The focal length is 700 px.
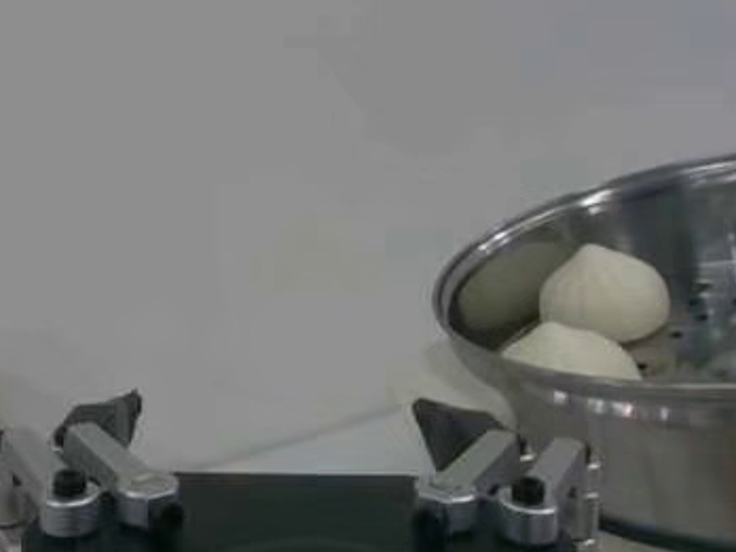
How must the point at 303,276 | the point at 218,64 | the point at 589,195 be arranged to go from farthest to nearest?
the point at 303,276
the point at 218,64
the point at 589,195

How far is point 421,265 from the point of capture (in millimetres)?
692

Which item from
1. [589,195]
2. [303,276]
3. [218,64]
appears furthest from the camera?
[303,276]

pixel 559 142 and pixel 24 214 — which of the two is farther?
pixel 559 142

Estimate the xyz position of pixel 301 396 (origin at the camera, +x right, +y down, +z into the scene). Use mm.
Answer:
(-69, 120, 704)

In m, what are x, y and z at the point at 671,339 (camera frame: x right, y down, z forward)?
(0.181, 0.038, 0.461)

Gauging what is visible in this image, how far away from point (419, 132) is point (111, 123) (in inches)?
11.36

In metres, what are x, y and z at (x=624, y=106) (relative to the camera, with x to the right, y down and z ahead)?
(0.233, -0.157, 0.684)

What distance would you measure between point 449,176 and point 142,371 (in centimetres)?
35.4

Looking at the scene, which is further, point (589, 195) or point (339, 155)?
point (339, 155)

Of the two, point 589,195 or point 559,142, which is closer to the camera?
point 589,195

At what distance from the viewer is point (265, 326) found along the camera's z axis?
2.241 ft

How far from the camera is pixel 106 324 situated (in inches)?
26.04

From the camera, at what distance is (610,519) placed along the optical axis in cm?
31.2

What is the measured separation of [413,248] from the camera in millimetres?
687

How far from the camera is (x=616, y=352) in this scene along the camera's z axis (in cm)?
39.2

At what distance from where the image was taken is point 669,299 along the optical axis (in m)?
0.493

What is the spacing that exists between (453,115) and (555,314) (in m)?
0.251

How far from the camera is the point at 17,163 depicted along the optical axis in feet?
2.015

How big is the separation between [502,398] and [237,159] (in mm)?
390

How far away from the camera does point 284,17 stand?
619 mm

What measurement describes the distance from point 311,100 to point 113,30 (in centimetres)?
19.3

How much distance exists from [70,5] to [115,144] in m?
0.132
